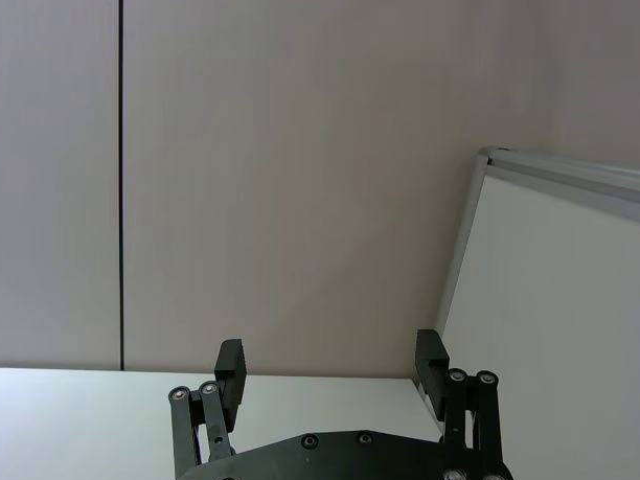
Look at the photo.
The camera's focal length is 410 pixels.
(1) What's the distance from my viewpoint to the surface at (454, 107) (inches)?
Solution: 19.9 in
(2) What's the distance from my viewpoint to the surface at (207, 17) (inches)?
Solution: 17.3 in
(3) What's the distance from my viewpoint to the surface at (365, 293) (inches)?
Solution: 22.7 in
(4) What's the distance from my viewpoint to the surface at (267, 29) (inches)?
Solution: 17.8 in
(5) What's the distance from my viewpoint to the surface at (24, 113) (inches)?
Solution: 17.6 in
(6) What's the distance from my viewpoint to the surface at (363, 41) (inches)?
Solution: 18.4 in
